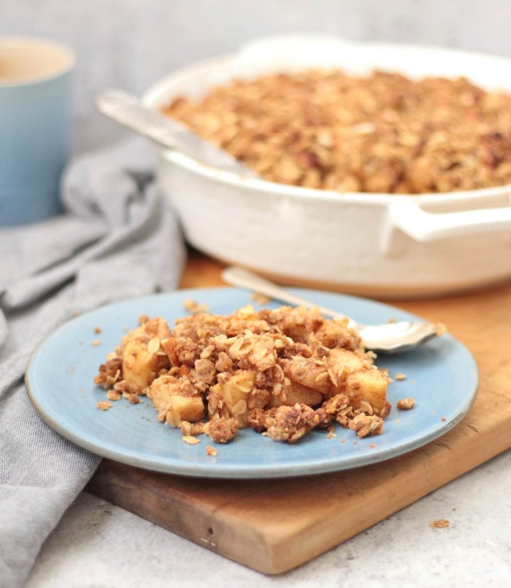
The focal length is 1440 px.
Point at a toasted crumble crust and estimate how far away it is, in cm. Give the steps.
Position in the image: (247, 372)
Endpoints: (101, 366), (388, 380)
Size in the image = sqrt((388 - 101)^2 + (380 - 366)^2) = 287 px
True size ≈ 13.1 cm
Distance from the camera = focal length * true size / size in the image = 1440 * 13.1 / 287 = 65.7 cm
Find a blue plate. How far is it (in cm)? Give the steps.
Position in the image: (248, 450)
Endpoints: (29, 390), (470, 405)
Size in the image = sqrt((470 - 29)^2 + (405 - 390)^2) = 441 px
True size ≈ 20.2 cm
Distance from the camera = focal length * true size / size in the image = 1440 * 20.2 / 441 = 66.0 cm
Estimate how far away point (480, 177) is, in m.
0.805
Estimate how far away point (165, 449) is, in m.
0.625
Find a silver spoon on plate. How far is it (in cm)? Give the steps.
Position in the image: (368, 332)
Endpoints: (221, 274), (422, 343)
Size in the image = sqrt((422 - 221)^2 + (343 - 274)^2) = 213 px
True size ≈ 10.6 cm
Distance from the camera = focal length * true size / size in the image = 1440 * 10.6 / 213 = 71.7 cm
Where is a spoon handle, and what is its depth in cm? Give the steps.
Position in the image: (166, 131)
Endpoints: (98, 95), (256, 177)
Size in the image = sqrt((256 - 98)^2 + (177 - 95)^2) = 178 px
True size ≈ 10.5 cm
Distance from the camera = focal length * true size / size in the image = 1440 * 10.5 / 178 = 84.9 cm
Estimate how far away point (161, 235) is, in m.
0.872
